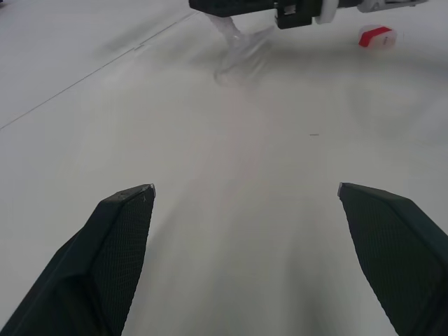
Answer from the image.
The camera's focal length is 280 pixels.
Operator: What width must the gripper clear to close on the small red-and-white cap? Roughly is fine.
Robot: 41 millimetres
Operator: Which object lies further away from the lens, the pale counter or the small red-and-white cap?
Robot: The small red-and-white cap
